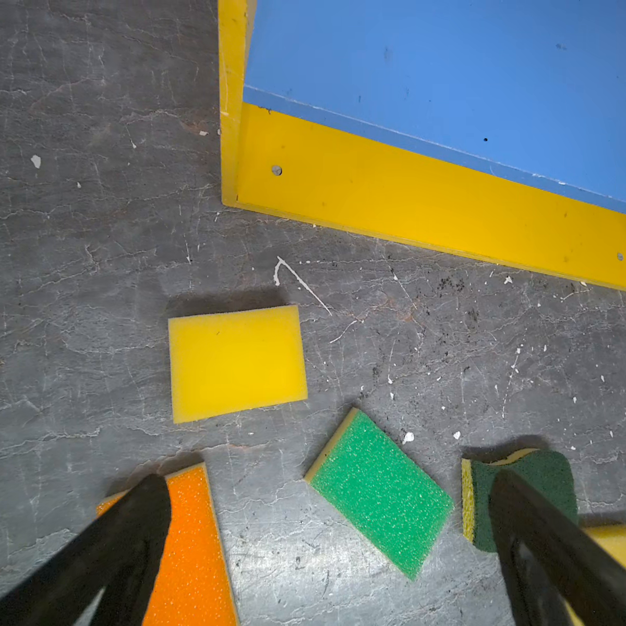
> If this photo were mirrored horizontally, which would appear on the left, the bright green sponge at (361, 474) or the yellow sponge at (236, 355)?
the bright green sponge
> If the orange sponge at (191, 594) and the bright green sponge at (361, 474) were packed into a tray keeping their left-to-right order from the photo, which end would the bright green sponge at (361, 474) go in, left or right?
right
